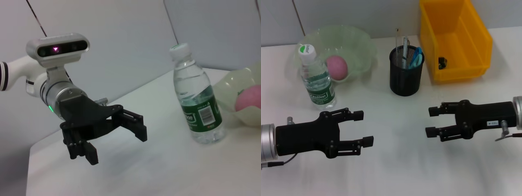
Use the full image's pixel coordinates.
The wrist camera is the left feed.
How far away from the viewer does the bottle @ [198, 104] sit in centimeters? Tell me briefly. -> From where the picture was taken, the bottle @ [198, 104] is about 39.7 cm away.
How far is the point at [11, 149] from me, looking through this camera in centimeters? Tell me briefly. -> The depth of the point at [11, 149] is 78.1 cm.
In the actual world, the point at [103, 63] is how far from the bottle @ [198, 104] in centimeters? Tell me briefly. -> The actual distance between the point at [103, 63] and the bottle @ [198, 104] is close to 50.4 cm.
